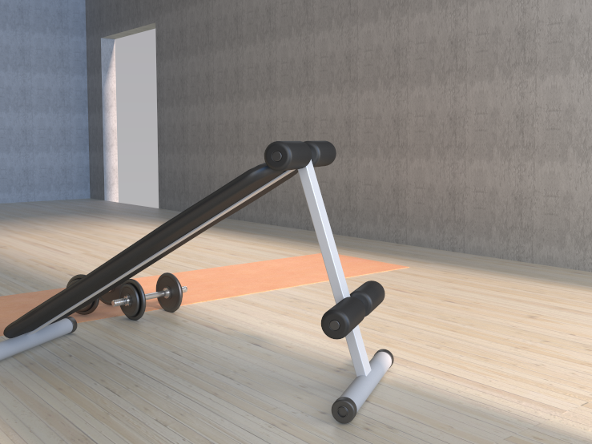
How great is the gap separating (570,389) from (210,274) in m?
2.24

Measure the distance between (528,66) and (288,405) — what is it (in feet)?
9.89

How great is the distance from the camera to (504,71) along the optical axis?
4.40 m

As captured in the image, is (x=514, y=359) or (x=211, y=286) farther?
(x=211, y=286)

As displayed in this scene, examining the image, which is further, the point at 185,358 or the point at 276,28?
the point at 276,28

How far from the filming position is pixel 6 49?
850 cm

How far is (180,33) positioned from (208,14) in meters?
0.56

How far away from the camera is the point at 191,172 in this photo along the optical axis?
7340 millimetres

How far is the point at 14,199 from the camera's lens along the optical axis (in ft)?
28.7

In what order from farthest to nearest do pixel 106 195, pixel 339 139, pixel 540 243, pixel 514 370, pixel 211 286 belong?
pixel 106 195, pixel 339 139, pixel 540 243, pixel 211 286, pixel 514 370

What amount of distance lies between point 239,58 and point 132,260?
15.3 ft

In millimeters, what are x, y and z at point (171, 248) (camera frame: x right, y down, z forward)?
(-419, 88, 2388)

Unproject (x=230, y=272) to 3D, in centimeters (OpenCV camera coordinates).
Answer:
(-38, 29, 407)

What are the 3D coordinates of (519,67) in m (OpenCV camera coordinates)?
(1.35, -0.93, 4.31)

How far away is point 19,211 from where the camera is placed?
7653mm

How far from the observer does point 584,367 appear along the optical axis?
239 centimetres

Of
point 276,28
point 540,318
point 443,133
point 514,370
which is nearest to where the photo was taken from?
point 514,370

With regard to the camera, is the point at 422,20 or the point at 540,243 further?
the point at 422,20

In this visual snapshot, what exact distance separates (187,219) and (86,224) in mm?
4651

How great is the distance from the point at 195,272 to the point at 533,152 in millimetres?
2131

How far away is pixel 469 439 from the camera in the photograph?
1819 millimetres

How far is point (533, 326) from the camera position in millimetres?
2903

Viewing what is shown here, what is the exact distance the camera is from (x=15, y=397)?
2083 millimetres
